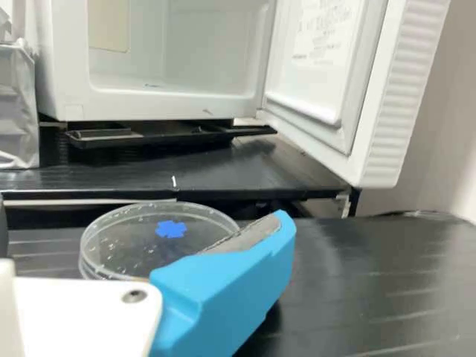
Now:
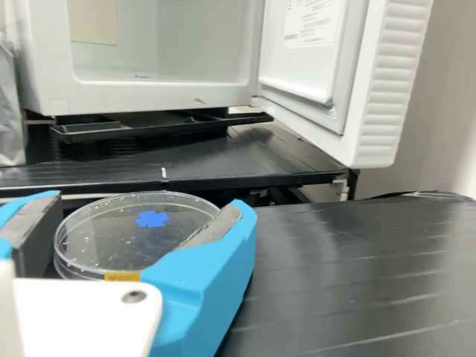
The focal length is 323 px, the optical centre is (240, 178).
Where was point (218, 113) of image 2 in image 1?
[224, 124]
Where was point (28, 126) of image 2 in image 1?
[40, 128]
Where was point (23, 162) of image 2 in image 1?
[37, 165]
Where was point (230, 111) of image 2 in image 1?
[235, 123]
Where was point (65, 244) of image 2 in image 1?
[91, 250]
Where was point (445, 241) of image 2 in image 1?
[446, 260]
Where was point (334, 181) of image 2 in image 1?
[337, 197]
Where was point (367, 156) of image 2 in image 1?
[372, 177]
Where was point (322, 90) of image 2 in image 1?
[330, 111]
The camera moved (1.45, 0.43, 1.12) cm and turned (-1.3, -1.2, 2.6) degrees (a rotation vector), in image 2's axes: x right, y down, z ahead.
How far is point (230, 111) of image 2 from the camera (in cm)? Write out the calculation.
Match in image 1: (235, 123)
Lens distortion: small
Corrected for the turn = (235, 123) rotated by (1.3, 1.2, -2.6) degrees = (239, 116)
Parallax in x = 239 - 230 = 9 px, too small to triangulate
Depth: about 54.0 cm
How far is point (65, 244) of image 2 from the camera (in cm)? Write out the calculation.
Match in image 1: (91, 250)
Lens distortion: small
Corrected for the turn = (91, 250) rotated by (1.3, 1.2, -2.6) degrees = (103, 248)
Parallax in x = 103 - 65 = 38 px
Pixels from centre = 103 - 240 = -137 px
Depth = (focal length * move right - pixels from centre * move ahead) / parallax = (323 * 1.45 - (-137) * 1.12) / 38 = (468.35 - (-153.44)) / 38 = 621.79 / 38 = 16.4 cm
